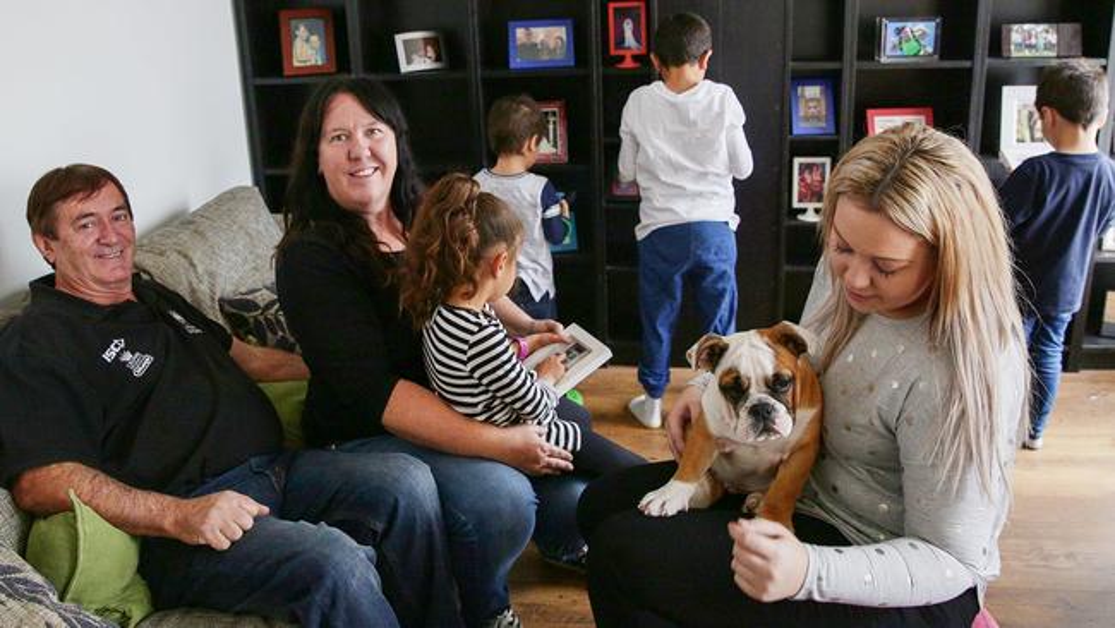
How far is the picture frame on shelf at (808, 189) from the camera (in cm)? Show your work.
Edge pixels: (811, 156), (809, 222)
Physical span ~ 26.2 cm
Apparent span = sqrt((811 - 809)**2 + (222 - 156)**2) = 66 px
Focal length ~ 960 px
Depth = focal length * physical span / apparent span = 960 * 26.2 / 66 = 381.1 cm
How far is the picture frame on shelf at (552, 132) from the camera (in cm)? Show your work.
Edge pixels: (553, 100), (553, 164)
Physical span ~ 25.1 cm
Apparent span = 164 - 100 = 64 px
Depth = focal length * physical span / apparent span = 960 * 25.1 / 64 = 376.5 cm
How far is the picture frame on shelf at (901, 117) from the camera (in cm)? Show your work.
Edge pixels: (865, 121), (933, 118)
Physical span ~ 26.7 cm
Apparent span = sqrt((933 - 865)**2 + (121 - 118)**2) = 68 px
Depth = focal length * physical span / apparent span = 960 * 26.7 / 68 = 376.9 cm
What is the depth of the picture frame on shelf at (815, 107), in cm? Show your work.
Edge pixels: (812, 78), (812, 136)
Physical span ~ 22.7 cm
Apparent span = 136 - 78 = 58 px
Depth = focal length * physical span / apparent span = 960 * 22.7 / 58 = 375.7 cm
